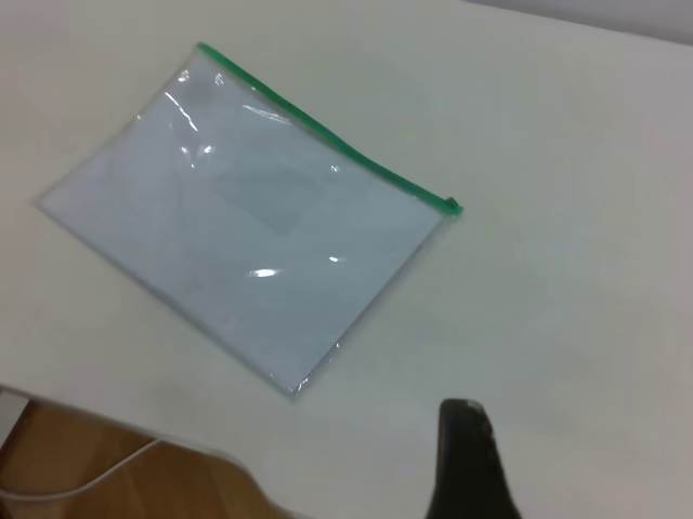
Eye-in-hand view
the bag at (250,207) range from camera	598 millimeters.
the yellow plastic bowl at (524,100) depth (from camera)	Can't see any yellow plastic bowl.
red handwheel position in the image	Not visible.
measured distance the spot at pixel (269,412) to the spot at pixel (83,373)	150 millimeters.
